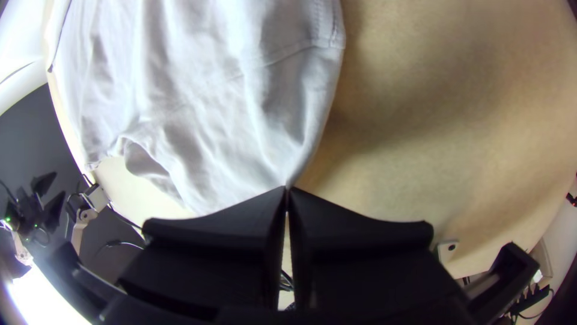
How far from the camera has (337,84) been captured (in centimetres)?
9.8

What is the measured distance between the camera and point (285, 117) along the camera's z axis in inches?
4.25

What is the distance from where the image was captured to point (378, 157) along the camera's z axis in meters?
0.112

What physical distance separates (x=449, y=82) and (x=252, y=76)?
0.338 feet

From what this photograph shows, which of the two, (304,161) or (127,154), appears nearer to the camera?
(304,161)

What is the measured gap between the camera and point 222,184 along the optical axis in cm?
15.2

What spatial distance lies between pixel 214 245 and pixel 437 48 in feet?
0.376

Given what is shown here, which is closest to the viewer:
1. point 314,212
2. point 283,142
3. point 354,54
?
point 314,212

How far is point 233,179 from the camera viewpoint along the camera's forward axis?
5.65 inches

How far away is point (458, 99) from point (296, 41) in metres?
0.090

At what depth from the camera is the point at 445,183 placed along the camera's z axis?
104 mm

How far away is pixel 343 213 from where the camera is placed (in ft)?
0.198

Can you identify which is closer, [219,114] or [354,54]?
[354,54]

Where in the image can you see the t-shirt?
(241, 121)

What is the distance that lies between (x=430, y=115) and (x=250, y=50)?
0.099m

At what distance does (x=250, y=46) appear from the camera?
3.70 inches

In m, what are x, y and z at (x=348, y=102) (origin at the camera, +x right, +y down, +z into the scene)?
(0.031, -0.018, 0.102)

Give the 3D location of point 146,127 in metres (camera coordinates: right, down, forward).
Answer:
(-0.119, -0.008, 0.145)
